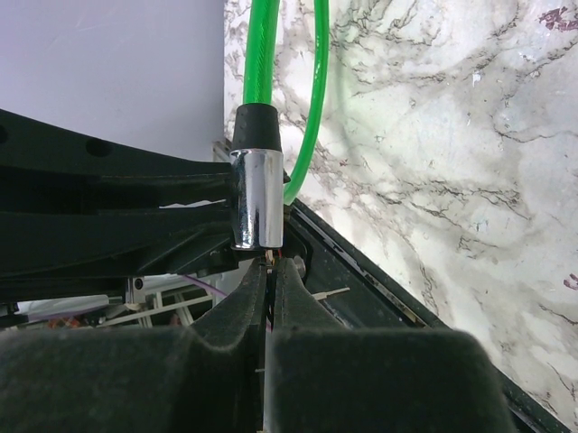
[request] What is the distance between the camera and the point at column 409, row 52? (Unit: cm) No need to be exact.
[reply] ~26 centimeters.
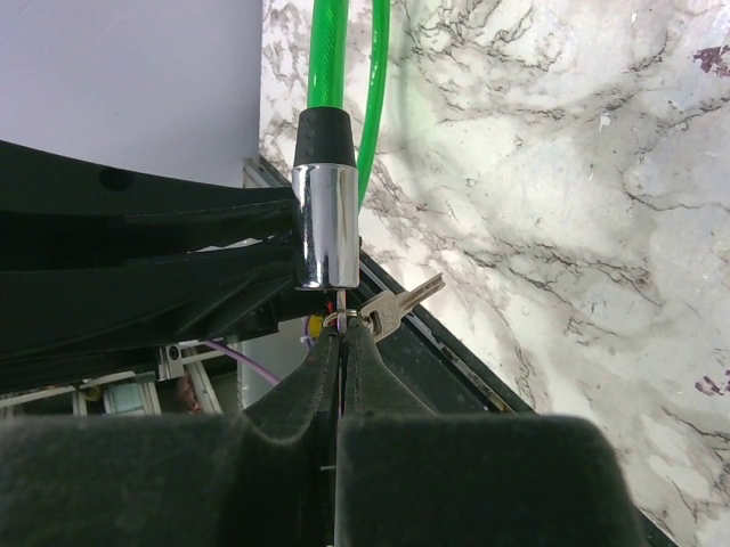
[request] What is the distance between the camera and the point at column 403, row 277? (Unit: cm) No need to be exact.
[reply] ~39 centimeters.
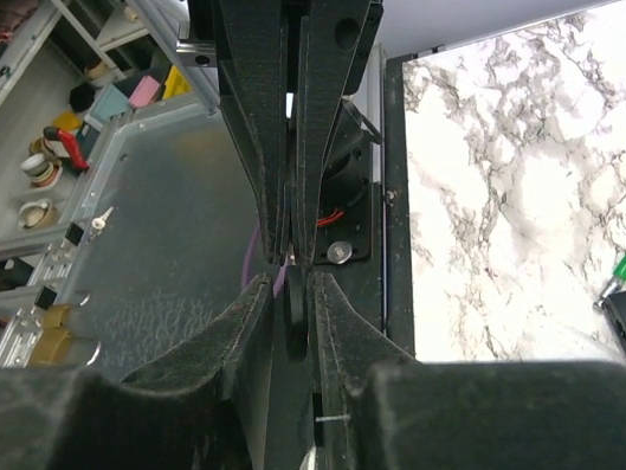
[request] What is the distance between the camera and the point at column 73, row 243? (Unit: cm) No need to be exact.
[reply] ~75 centimeters.
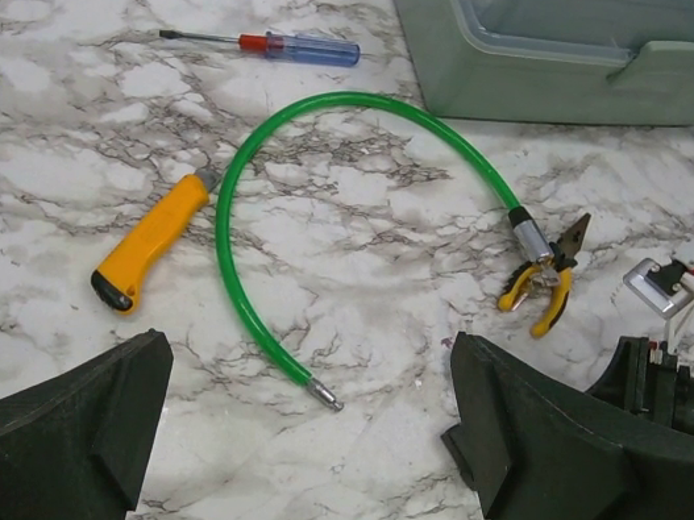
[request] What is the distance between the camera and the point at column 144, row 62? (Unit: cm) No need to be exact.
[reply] ~47 centimeters.
